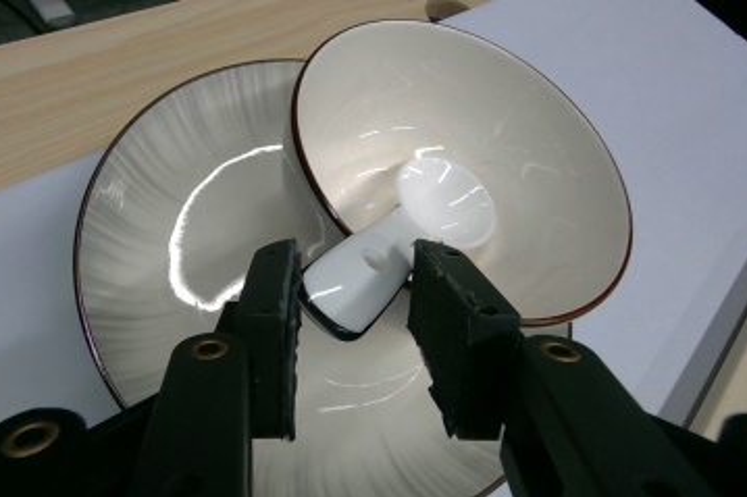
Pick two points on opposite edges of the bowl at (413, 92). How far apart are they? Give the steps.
Real span ~ 11.4 cm
Opposite edges: (300, 76), (629, 246)
Apparent span = sqrt((629 - 300)**2 + (246 - 76)**2) = 370 px
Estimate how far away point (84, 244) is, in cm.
13.8
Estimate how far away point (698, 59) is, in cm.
37.7
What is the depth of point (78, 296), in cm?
12.9
